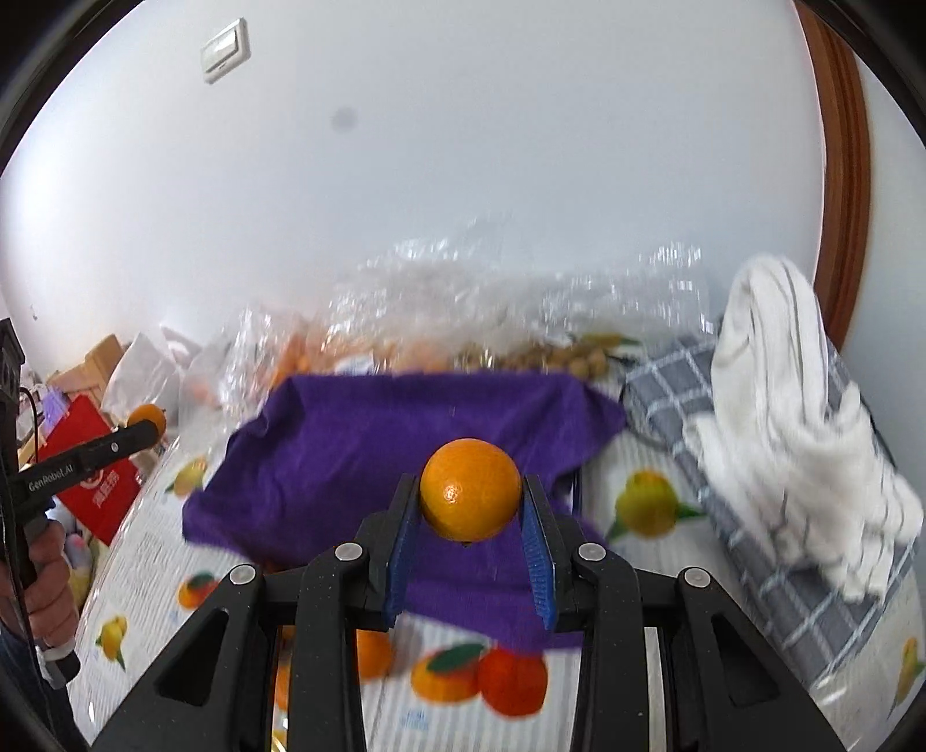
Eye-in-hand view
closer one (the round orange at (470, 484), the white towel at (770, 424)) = The round orange.
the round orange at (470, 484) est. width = 0.032 meters.
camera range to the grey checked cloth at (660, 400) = 0.271 meters.
